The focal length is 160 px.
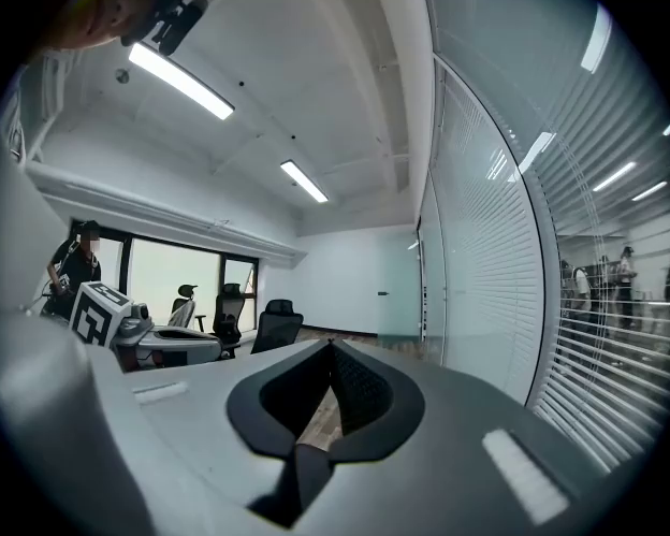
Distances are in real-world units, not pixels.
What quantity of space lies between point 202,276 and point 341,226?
9.304 ft

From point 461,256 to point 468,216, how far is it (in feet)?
0.84

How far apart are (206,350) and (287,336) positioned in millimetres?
1403

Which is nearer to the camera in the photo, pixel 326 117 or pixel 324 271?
pixel 326 117

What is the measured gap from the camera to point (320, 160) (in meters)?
2.38

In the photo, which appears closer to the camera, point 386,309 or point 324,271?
point 386,309

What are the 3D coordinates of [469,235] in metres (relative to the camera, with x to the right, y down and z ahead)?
(0.670, -0.157, 0.659)

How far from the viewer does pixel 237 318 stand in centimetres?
185.9

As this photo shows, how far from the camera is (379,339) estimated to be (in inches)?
113.48

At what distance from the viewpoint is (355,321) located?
3170mm

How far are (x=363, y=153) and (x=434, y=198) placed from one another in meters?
1.61

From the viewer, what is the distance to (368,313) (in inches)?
120.99

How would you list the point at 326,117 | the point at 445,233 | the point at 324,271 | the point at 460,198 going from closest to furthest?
1. the point at 460,198
2. the point at 445,233
3. the point at 326,117
4. the point at 324,271

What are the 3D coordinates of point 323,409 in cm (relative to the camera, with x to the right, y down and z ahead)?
(-10.5, 127.1, 119.1)

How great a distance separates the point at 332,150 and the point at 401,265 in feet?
7.57

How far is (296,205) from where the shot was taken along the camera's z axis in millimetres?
3669

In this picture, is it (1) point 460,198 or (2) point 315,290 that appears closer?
(1) point 460,198

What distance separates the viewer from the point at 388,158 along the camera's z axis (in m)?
2.07

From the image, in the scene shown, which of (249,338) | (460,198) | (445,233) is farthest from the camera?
(249,338)

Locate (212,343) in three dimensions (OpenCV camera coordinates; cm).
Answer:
(-15.0, 9.3, 16.2)

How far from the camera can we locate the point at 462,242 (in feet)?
2.51

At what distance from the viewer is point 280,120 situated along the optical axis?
1588 mm

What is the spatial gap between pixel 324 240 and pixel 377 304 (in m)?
1.79
